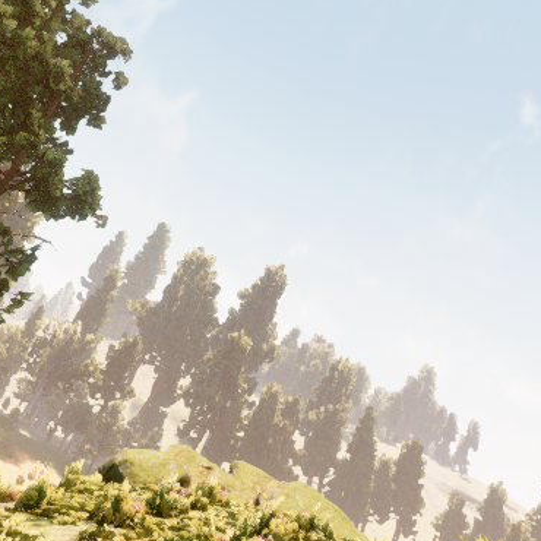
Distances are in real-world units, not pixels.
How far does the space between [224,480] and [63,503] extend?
756cm

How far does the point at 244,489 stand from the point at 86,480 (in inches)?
222

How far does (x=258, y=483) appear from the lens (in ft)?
47.6

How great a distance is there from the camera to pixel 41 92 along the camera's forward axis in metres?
26.8

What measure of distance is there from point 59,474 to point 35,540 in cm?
9009

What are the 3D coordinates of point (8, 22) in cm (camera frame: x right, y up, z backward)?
(-1341, 1271, -2138)

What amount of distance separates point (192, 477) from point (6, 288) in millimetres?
14234

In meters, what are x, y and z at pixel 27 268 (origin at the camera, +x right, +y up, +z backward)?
(-12.50, 0.31, -23.27)

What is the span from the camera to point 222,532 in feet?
22.0

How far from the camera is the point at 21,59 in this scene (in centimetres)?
2451

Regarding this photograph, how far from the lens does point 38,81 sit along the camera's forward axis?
25.9 meters

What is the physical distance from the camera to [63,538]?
5628mm

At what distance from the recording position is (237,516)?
295 inches

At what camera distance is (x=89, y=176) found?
24656 mm

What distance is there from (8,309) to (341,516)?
1613 cm

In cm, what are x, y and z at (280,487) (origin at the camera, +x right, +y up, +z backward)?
(17, -583, -1407)

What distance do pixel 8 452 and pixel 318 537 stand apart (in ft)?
285

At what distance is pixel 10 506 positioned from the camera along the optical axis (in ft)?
23.2
